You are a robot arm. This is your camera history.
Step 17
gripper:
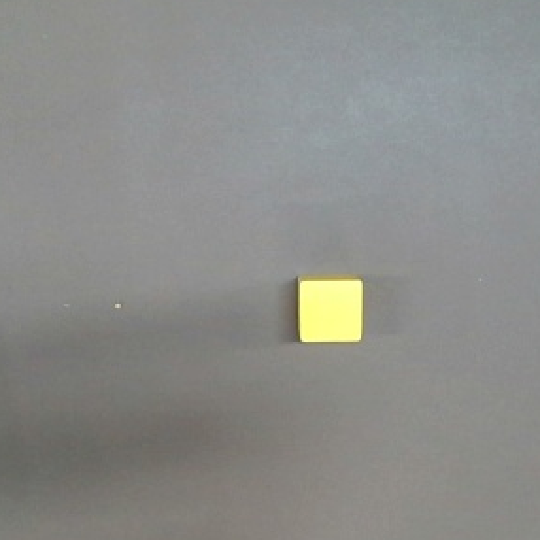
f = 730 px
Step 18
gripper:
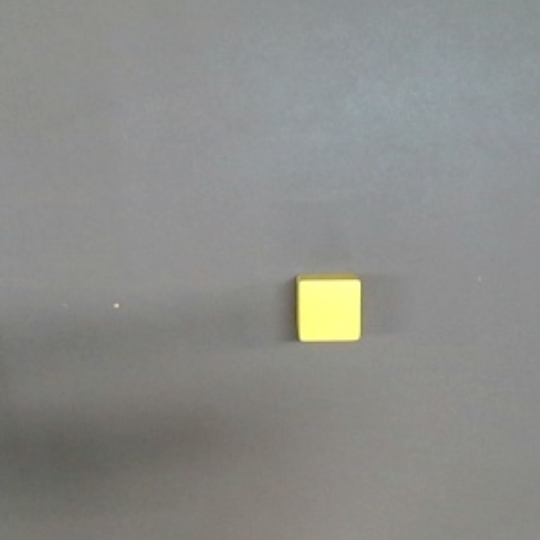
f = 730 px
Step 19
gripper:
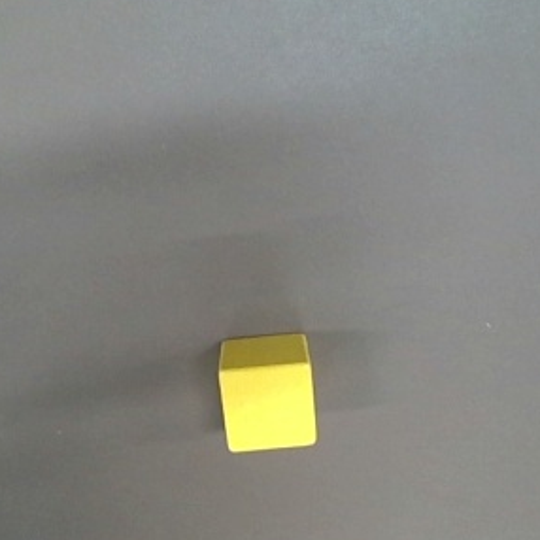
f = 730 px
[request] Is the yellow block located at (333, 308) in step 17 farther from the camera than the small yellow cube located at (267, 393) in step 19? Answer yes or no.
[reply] Yes
